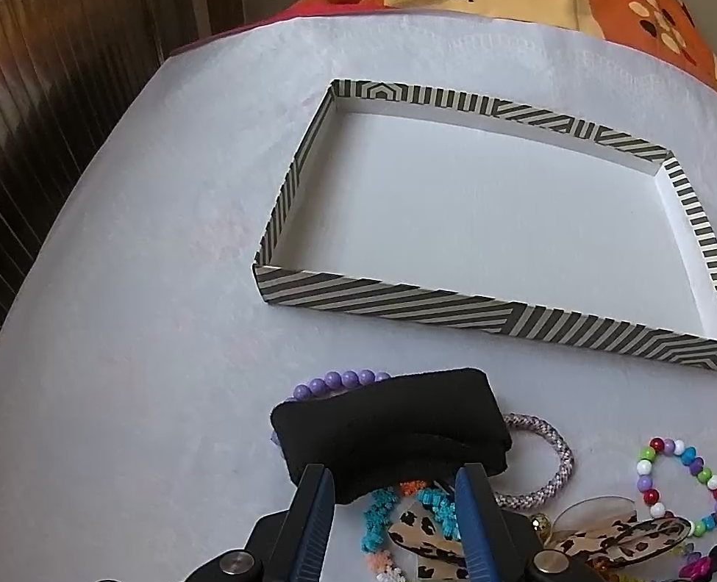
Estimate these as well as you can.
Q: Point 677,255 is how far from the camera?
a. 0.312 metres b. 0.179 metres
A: a. 0.312 metres
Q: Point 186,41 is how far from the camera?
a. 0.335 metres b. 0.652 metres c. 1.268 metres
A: b. 0.652 metres
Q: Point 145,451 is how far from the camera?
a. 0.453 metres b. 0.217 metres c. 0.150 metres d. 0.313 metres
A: b. 0.217 metres
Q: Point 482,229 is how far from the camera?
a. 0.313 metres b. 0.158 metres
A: a. 0.313 metres
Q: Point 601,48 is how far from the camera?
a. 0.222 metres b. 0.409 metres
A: b. 0.409 metres
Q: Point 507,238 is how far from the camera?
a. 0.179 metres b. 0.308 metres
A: b. 0.308 metres
